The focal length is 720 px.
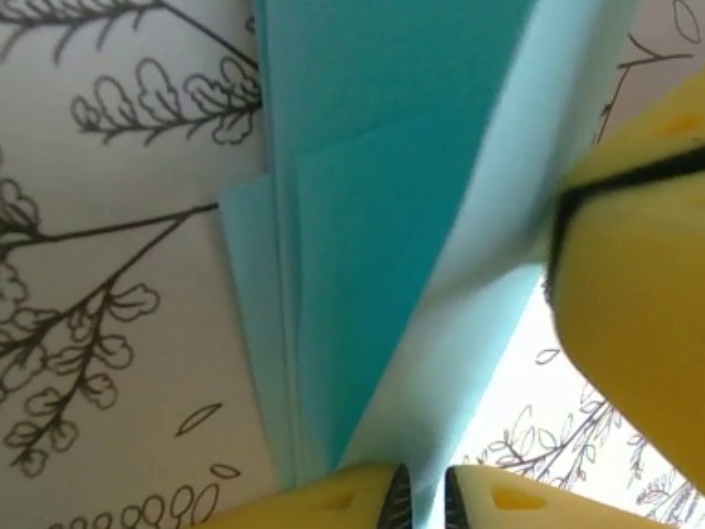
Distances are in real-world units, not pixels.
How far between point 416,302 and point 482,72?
0.079 ft

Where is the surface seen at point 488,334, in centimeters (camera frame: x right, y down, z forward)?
(1.7, 0.9, 8.8)

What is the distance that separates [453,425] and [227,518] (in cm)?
3.3

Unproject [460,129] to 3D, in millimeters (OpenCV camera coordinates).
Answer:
(9, -12, 61)

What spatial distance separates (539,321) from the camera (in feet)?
0.345

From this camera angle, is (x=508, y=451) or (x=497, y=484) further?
(x=508, y=451)

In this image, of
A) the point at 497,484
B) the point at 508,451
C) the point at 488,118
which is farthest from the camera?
the point at 508,451

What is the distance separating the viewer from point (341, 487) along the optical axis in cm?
8.2

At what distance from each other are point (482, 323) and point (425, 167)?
0.091ft

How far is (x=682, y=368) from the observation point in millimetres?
54

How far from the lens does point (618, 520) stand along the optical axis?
2.79 inches

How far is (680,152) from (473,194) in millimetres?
19

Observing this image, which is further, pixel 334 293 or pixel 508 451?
pixel 508 451

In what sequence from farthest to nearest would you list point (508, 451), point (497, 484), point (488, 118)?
point (508, 451) → point (497, 484) → point (488, 118)

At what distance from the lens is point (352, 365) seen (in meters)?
0.076

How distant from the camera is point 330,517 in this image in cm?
7.5

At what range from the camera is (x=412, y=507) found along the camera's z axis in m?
0.099

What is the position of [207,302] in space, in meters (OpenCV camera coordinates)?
(-0.014, 0.004, 0.069)

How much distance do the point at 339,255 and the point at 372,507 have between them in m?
0.028

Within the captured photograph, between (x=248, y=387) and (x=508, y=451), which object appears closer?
(x=248, y=387)

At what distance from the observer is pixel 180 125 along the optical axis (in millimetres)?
62

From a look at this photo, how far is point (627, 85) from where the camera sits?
0.329ft

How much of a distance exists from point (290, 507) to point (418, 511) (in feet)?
0.092
